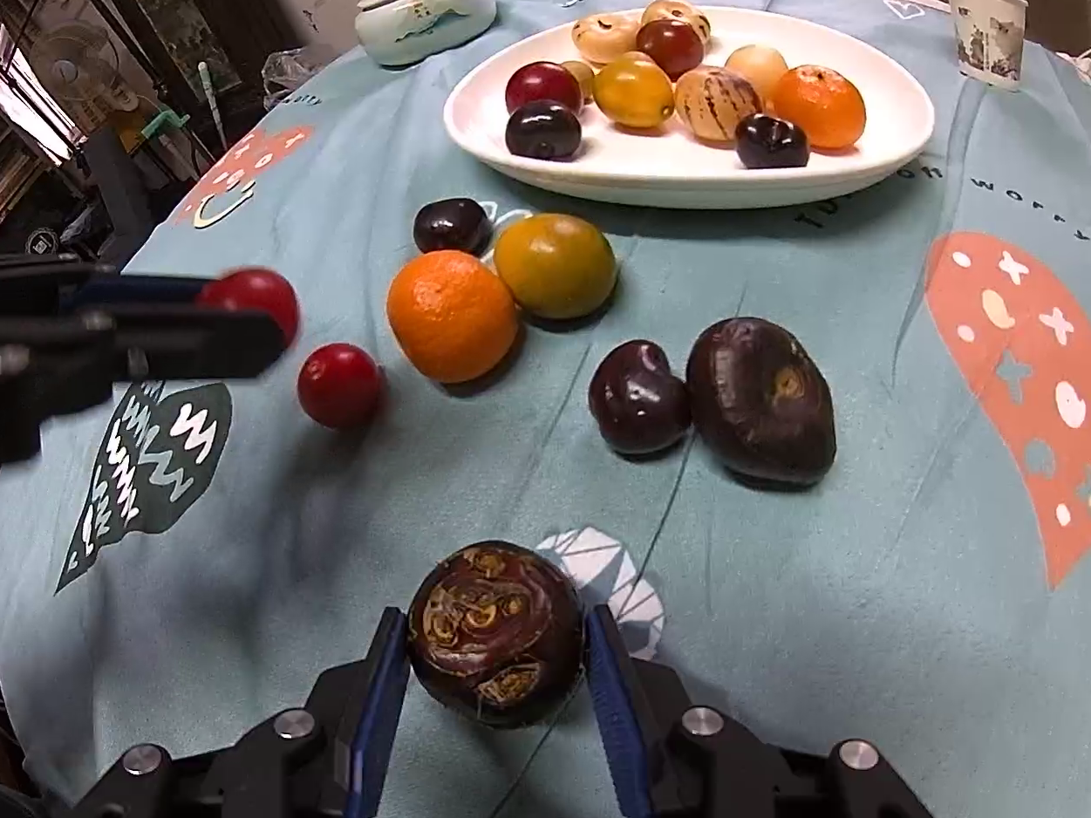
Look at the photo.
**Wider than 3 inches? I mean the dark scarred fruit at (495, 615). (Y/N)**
N

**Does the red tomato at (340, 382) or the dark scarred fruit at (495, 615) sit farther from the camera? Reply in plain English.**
From the camera's viewpoint, the farther of the red tomato at (340, 382) and the dark scarred fruit at (495, 615) is the red tomato.

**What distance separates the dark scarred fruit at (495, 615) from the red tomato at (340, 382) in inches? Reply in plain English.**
The 3D distance between the dark scarred fruit at (495, 615) and the red tomato at (340, 382) comes to 4.3 inches.

